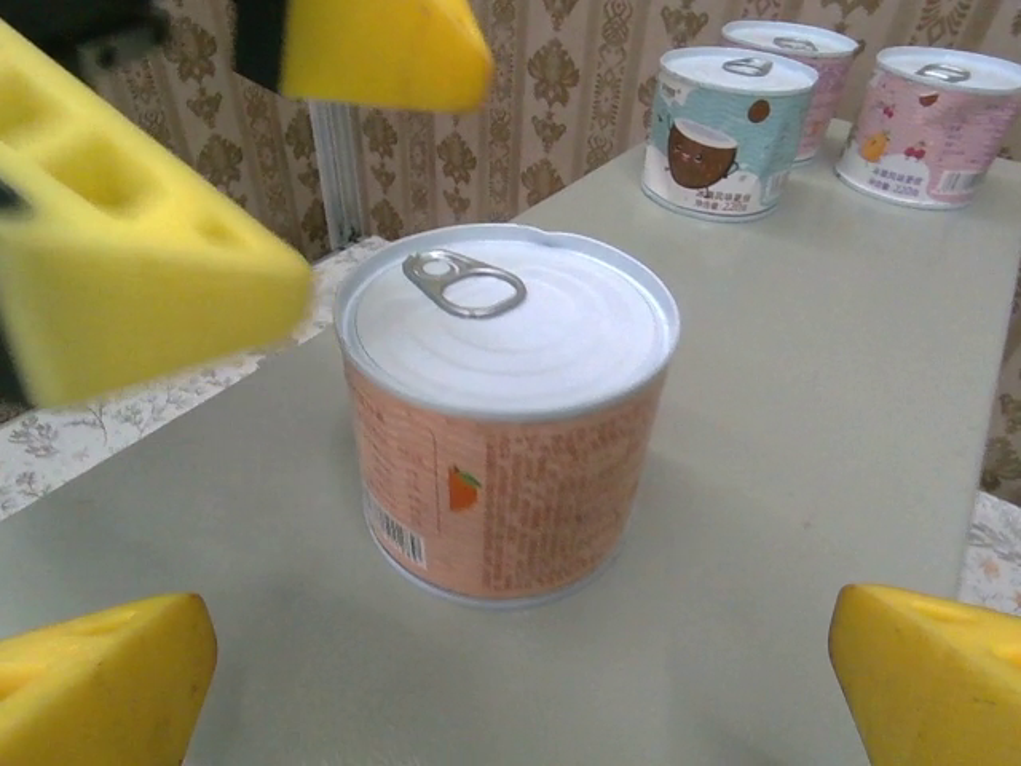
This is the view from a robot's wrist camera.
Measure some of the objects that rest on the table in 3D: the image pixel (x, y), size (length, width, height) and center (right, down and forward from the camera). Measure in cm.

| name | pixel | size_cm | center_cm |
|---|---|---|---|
| orange tin can | [504, 382] | [7.2, 6.9, 6.1] | [-0.3, 0.7, 15.5] |

